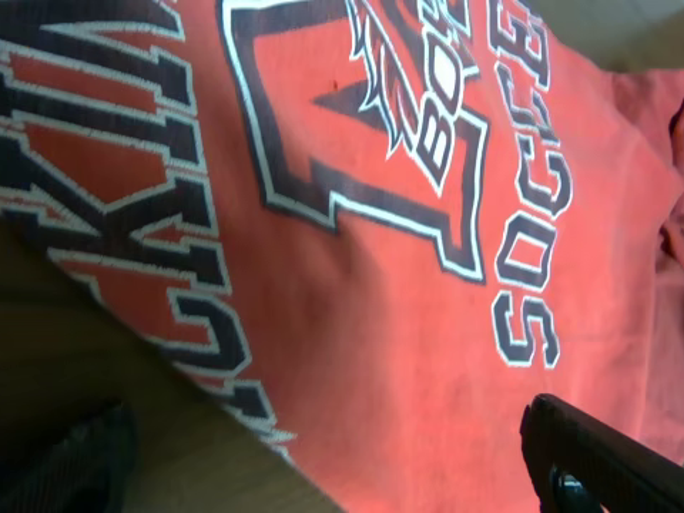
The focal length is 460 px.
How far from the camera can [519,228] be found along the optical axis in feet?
0.674

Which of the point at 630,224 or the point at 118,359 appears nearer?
the point at 118,359

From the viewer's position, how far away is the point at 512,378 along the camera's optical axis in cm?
19.6

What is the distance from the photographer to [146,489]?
0.099m

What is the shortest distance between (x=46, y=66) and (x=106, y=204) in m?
0.028

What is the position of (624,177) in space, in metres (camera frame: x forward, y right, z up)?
(0.284, 0.172, 0.048)

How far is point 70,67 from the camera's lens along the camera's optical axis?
0.088 meters

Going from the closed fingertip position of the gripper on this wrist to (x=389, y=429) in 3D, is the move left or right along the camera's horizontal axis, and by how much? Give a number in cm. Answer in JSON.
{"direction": "right", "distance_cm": 1.8}

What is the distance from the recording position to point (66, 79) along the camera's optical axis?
8.7 cm

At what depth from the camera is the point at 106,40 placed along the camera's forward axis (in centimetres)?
9.1

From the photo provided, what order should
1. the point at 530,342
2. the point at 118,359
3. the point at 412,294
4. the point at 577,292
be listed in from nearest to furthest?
the point at 118,359 < the point at 412,294 < the point at 530,342 < the point at 577,292

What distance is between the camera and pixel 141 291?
0.097 metres

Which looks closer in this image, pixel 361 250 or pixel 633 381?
pixel 361 250

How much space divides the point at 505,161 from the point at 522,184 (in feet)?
0.053

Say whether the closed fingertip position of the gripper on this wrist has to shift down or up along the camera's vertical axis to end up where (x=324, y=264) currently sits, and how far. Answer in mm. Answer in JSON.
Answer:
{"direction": "up", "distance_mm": 32}

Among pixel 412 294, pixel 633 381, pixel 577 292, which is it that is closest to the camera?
pixel 412 294

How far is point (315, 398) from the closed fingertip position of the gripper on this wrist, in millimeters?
29

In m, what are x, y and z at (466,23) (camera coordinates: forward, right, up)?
(0.191, 0.051, 0.096)

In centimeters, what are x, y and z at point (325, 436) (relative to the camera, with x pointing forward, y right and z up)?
(12.6, -0.5, -4.9)

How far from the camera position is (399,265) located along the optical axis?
154mm

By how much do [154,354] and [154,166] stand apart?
1.66 inches

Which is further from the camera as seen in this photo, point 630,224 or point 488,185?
point 630,224

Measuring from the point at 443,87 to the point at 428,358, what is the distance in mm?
95

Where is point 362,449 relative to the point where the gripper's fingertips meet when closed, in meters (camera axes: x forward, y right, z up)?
(0.040, 0.009, -0.022)

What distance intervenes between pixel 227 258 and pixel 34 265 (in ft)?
0.126

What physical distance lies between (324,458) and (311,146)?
0.280 ft

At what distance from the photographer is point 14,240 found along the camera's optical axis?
89 millimetres
